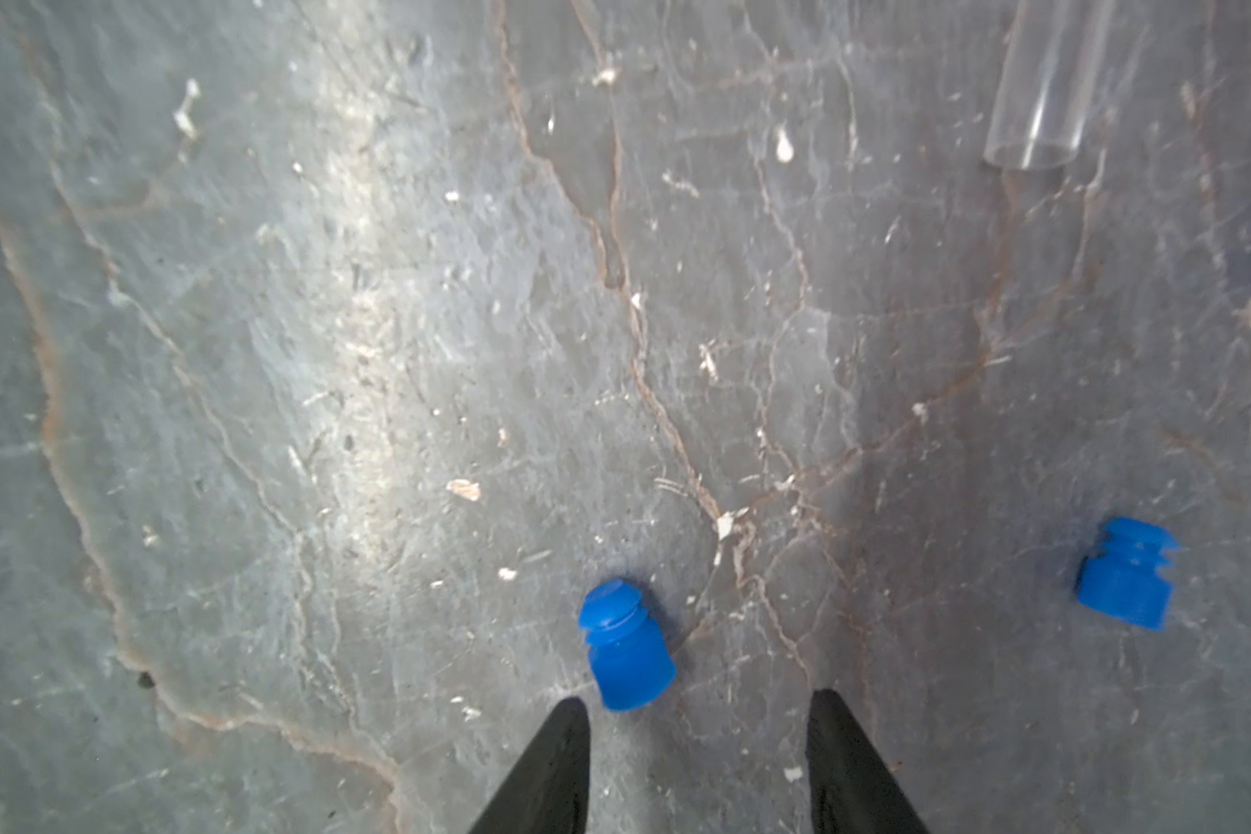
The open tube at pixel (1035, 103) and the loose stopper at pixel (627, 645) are thirteen centimetres apart.
